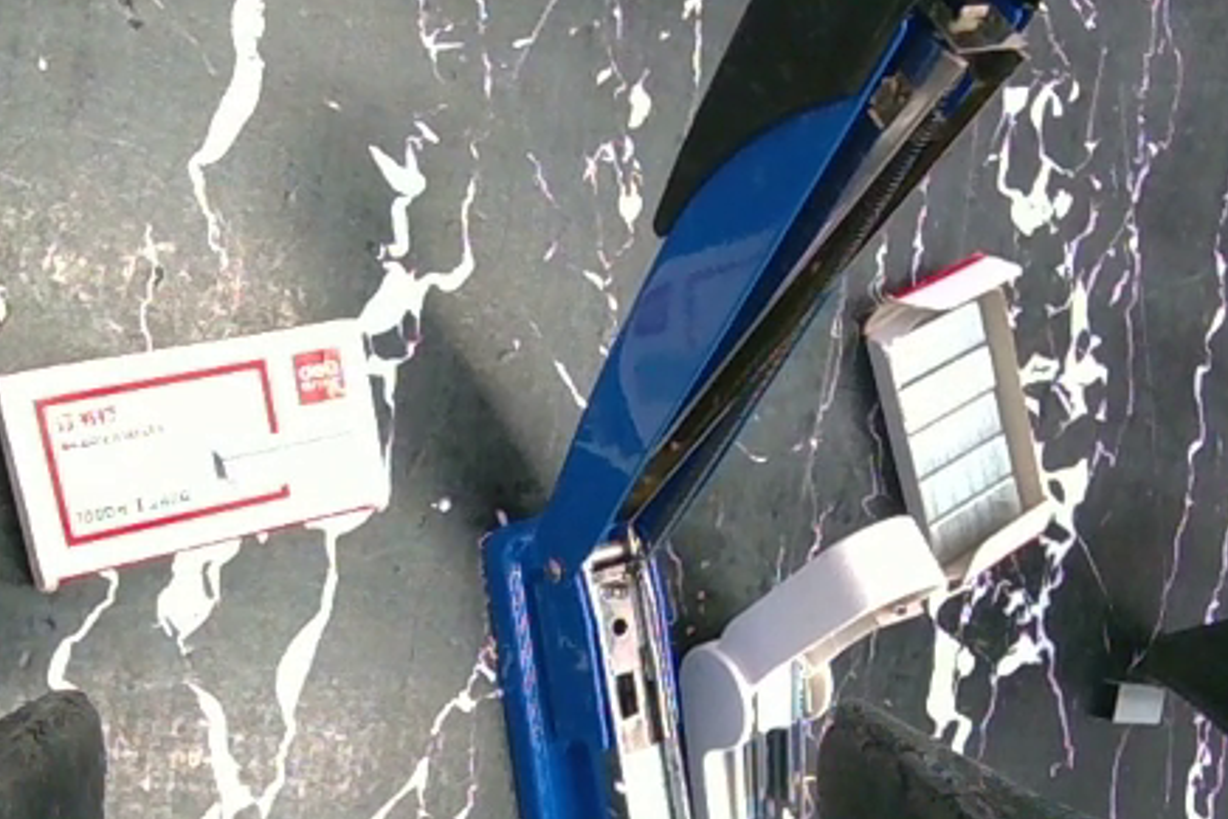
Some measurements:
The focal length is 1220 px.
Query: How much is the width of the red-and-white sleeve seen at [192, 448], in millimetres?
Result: 36 millimetres
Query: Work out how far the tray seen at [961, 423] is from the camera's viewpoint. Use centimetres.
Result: 33 centimetres
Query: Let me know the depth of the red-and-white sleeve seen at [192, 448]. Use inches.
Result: 9 inches
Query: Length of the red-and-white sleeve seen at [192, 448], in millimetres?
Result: 63 millimetres
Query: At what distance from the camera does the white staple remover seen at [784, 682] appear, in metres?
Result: 0.29 metres
